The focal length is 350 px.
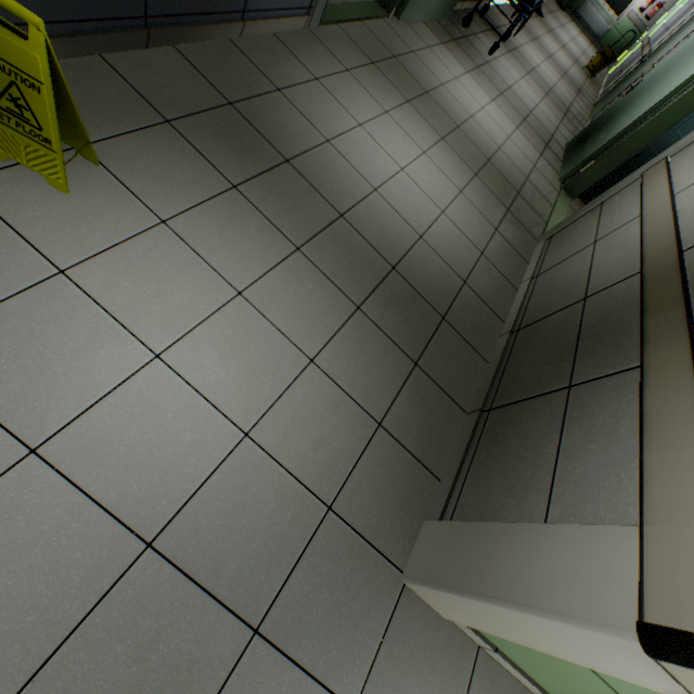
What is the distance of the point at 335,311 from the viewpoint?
6.61 feet

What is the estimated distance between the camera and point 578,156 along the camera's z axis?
15.3 ft

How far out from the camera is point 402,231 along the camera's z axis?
2627 mm

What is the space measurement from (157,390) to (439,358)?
1.64 metres

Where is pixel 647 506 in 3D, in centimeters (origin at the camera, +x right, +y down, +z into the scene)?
(88, 47, 101)

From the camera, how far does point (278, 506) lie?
146 cm

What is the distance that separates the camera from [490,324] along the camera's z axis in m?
2.71

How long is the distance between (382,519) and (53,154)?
2125 mm

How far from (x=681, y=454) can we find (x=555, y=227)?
3.18m

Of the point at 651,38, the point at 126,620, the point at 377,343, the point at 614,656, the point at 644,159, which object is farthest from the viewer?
the point at 651,38

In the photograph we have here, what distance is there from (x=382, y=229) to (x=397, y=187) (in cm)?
56

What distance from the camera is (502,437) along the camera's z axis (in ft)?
5.96

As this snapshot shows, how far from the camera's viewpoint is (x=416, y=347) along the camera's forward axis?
2.22m

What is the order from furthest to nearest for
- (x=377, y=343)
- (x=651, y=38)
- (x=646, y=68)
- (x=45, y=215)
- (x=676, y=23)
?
(x=651, y=38) → (x=676, y=23) → (x=646, y=68) → (x=377, y=343) → (x=45, y=215)

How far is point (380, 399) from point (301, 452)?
0.55 meters

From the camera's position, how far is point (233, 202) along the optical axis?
1.96 meters

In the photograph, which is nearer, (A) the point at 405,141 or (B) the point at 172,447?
(B) the point at 172,447

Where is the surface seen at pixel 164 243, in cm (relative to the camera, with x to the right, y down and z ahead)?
(-88, -50, 167)

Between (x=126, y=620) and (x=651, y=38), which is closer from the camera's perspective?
(x=126, y=620)

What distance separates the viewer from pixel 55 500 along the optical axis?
3.76ft

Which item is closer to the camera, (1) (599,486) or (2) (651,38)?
(1) (599,486)

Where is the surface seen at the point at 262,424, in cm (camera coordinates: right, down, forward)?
(-38, 35, 157)

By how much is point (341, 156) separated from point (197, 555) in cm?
262
